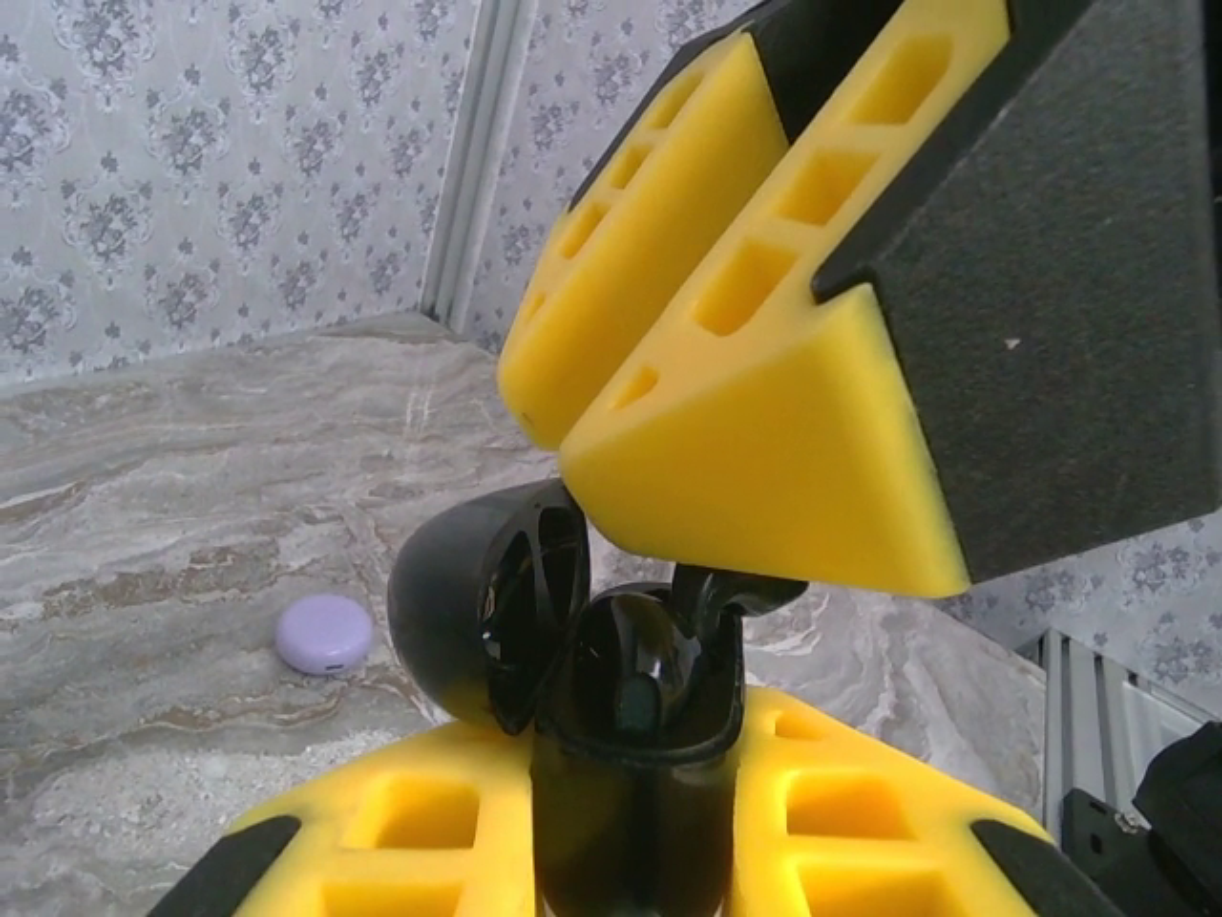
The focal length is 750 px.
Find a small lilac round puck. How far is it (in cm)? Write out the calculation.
Location: (325, 631)
Opposite edges: (277, 634), (371, 634)
Apparent size = 371 − 277 = 94 px
Actual size ≈ 4.7 cm
Depth = focal length × actual size ÷ apparent size = 750 × 4.7 ÷ 94 = 37.5 cm
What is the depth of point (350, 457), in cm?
56.7
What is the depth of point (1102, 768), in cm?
53.4
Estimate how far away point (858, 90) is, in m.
0.073
